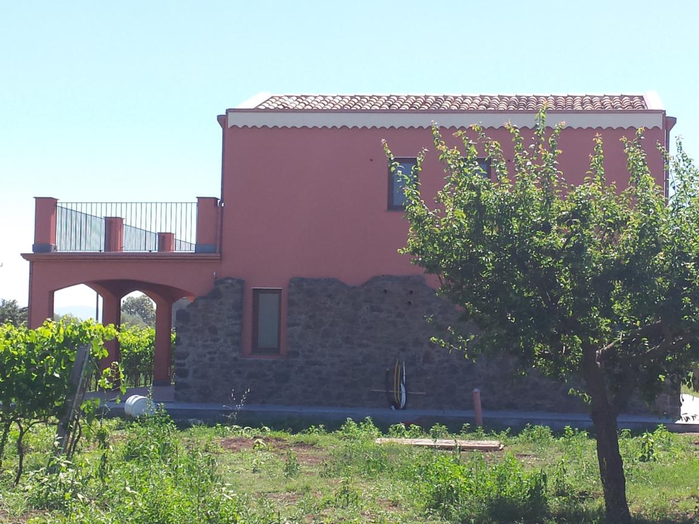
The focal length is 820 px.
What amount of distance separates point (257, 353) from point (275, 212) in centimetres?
289

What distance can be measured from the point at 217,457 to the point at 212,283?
662cm

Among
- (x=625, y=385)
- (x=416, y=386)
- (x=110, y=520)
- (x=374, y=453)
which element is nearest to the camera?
(x=110, y=520)

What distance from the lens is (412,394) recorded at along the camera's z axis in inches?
630

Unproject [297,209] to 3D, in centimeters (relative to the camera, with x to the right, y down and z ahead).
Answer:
(-106, -106, 1662)

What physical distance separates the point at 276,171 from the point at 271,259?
1779 mm

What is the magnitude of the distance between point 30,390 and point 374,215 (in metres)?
9.08

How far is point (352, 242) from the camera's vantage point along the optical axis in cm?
1653

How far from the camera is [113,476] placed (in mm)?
7967

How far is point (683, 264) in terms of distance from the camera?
678cm

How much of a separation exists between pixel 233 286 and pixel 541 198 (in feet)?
33.2

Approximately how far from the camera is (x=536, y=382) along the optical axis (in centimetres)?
1579

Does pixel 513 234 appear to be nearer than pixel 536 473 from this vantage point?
Yes

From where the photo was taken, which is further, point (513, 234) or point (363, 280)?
point (363, 280)

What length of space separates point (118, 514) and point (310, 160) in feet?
35.4

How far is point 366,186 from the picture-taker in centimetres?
1652

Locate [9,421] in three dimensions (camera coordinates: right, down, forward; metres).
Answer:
(-3.67, 1.72, 8.86)

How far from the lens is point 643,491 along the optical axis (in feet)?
29.3

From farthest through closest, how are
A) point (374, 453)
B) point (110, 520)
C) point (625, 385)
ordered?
1. point (374, 453)
2. point (625, 385)
3. point (110, 520)

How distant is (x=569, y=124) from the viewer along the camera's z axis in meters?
15.9

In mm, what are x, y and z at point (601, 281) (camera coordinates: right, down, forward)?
(2197, 168, 7140)

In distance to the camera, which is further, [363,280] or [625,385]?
[363,280]

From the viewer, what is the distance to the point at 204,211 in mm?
16918
